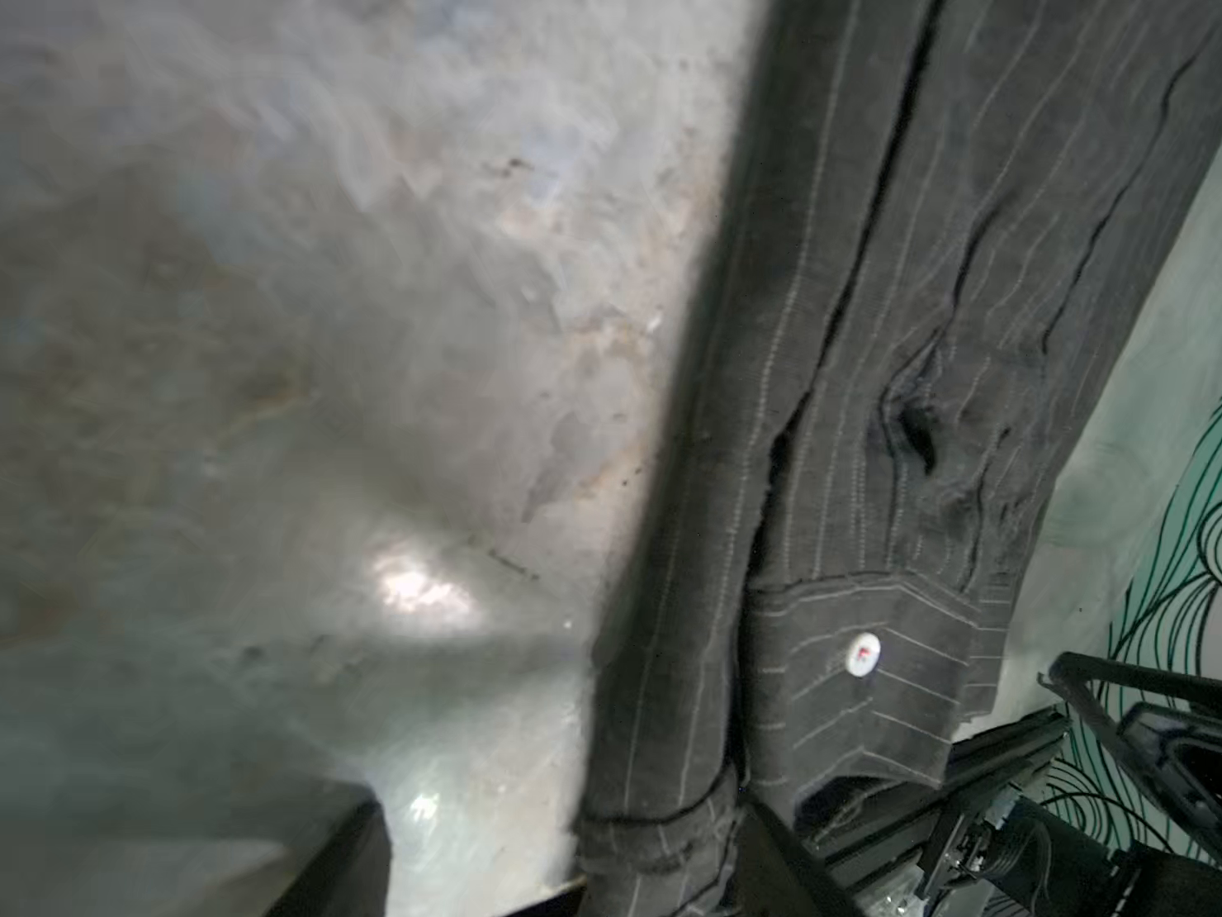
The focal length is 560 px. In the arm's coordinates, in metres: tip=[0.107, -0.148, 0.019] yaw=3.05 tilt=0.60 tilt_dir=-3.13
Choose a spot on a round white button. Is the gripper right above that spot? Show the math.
Round white button: at (863, 655)
Where the gripper would land: (507, 757)
Gap right in the picture ≈ 0.094 m
Gap up in the picture ≈ -0.006 m, ignoring height (the point only appears above the landing spot because of the viewpoint)
Picture right, in the arm's axes = (cos(yaw), sin(yaw)) = (cos(3.05), sin(3.05)) = (-0.996, 0.091)
Picture up, in the arm's axes = (-sin(yaw), cos(yaw)) = (-0.091, -0.996)
Move = gap right × picture right + gap up × picture up = 0.094 × (-0.996, 0.091) + (-0.006) × (-0.091, -0.996) = (-0.093, 0.015) m
New position = tip + move = (0.107, -0.148) + (-0.093, 0.015) = (0.014, -0.133) m
Distance to move = √((-0.093)² + 0.015²) = 0.094 m
Lined up (within 0.02 m)? 0.094 ≥ 0.02, so no
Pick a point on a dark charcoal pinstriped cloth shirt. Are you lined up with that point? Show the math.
Dark charcoal pinstriped cloth shirt: at (983, 149)
Where the gripper would land: (507, 757)
Gap right in the picture ≈ 0.109 m
Gap up in the picture ≈ 0.102 m
Picture right, in the arm's axes = (cos(yaw), sin(yaw)) = (cos(3.05), sin(3.05)) = (-0.996, 0.091)
Picture up, in the arm's axes = (-sin(yaw), cos(yaw)) = (-0.091, -0.996)
Move = gap right × picture right + gap up × picture up = 0.109 × (-0.996, 0.091) + 0.102 × (-0.091, -0.996) = (-0.118, -0.092) m
New position = tip + move = (0.107, -0.148) + (-0.118, -0.092) = (-0.011, -0.240) m
Distance to move = √((-0.118)² + (-0.092)²) = 0.150 m
Lined up (within 0.02 m)? 0.150 ≥ 0.02, so no
